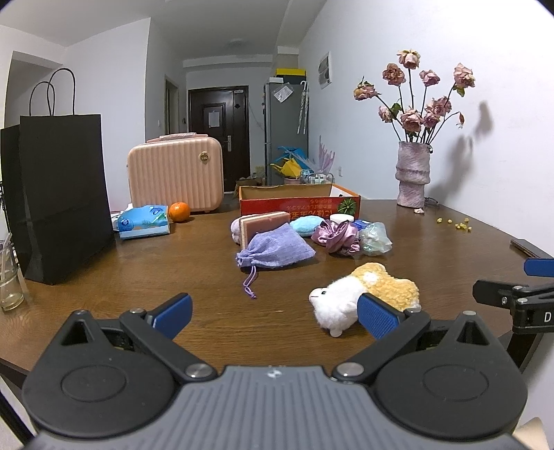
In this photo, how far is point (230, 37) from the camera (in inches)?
124.25

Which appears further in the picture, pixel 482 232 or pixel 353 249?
pixel 482 232

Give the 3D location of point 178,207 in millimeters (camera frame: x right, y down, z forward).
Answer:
(-282, -70, 714)

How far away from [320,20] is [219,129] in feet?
10.137

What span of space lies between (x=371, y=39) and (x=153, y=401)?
1931mm

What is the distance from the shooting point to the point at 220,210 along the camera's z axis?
0.833 metres

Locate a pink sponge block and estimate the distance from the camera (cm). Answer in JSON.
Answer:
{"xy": [264, 225], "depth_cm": 49.9}

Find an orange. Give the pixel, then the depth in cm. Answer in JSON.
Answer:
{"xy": [179, 211], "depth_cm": 71.2}

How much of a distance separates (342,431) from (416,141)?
97.3 cm

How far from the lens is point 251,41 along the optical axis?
338.4cm

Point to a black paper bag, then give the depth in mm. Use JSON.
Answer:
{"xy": [62, 193], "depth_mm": 386}

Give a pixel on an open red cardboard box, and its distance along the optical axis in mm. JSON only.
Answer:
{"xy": [299, 200], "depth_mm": 669}

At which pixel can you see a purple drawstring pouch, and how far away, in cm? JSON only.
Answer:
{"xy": [277, 249], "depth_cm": 44.5}

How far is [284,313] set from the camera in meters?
0.332

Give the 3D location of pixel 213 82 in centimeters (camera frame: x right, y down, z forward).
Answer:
(-122.0, -293.3, 438.5)

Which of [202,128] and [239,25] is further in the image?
[202,128]

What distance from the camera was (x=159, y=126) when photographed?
3079mm

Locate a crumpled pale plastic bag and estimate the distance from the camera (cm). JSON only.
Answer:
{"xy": [375, 238], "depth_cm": 46.9}

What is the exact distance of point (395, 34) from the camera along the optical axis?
1.016 metres

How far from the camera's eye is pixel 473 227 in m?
0.653

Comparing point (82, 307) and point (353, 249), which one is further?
point (353, 249)

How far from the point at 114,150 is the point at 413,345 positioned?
3.336 m

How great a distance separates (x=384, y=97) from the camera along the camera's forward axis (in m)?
1.314
